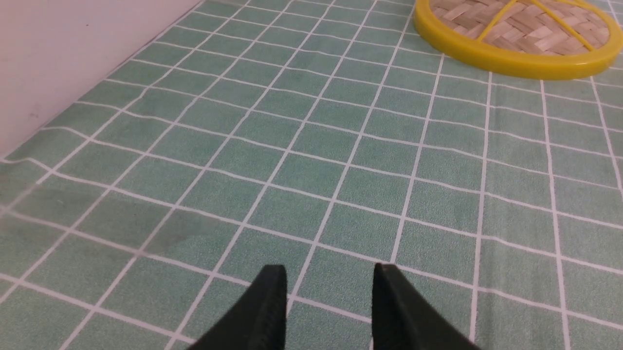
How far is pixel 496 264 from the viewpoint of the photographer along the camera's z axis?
10.83 inches

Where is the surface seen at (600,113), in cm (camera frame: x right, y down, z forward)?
(26.5, -6.2, 41.0)

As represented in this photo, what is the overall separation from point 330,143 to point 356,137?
0.079 feet

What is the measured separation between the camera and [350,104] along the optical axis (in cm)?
40.7

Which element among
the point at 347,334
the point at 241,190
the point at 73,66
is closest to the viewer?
the point at 347,334

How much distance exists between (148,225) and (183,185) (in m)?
0.042

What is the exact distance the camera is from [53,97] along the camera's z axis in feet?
1.282

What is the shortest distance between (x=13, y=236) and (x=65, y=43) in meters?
0.196

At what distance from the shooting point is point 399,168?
0.341m

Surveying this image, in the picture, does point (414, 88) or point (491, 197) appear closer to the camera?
point (491, 197)

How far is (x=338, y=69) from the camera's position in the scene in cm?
45.5

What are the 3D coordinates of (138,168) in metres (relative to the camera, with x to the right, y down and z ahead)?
(-0.133, -0.009, 0.331)

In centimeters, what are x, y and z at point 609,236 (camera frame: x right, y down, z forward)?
(19.8, 3.8, 29.6)

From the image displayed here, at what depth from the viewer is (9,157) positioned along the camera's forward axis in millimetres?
339

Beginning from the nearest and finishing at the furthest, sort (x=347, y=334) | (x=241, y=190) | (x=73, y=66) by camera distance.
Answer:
1. (x=347, y=334)
2. (x=241, y=190)
3. (x=73, y=66)

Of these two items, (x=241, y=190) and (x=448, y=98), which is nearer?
(x=241, y=190)

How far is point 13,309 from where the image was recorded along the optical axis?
0.244 m

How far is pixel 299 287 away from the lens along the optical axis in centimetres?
25.9

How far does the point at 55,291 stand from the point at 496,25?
47.1 cm

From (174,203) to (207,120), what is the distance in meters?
0.100

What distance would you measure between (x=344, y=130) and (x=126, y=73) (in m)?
0.227

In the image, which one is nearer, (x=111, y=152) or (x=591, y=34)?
(x=111, y=152)

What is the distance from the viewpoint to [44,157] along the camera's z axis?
337 millimetres
